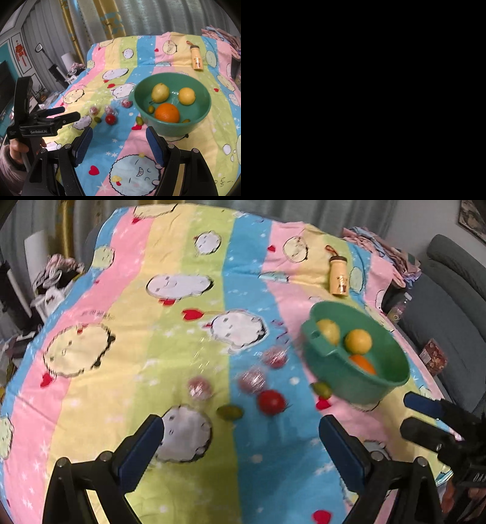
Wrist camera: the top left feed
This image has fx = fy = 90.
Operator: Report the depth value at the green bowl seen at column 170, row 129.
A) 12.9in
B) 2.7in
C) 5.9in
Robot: C
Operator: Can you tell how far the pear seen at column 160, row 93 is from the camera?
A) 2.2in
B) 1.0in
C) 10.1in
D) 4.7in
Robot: C
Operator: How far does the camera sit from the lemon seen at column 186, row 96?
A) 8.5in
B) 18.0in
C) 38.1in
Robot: A
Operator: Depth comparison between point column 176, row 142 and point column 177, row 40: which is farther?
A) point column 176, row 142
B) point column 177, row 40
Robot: B
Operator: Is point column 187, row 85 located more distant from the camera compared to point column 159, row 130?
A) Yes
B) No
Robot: A
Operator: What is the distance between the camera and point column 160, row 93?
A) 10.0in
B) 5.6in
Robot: A
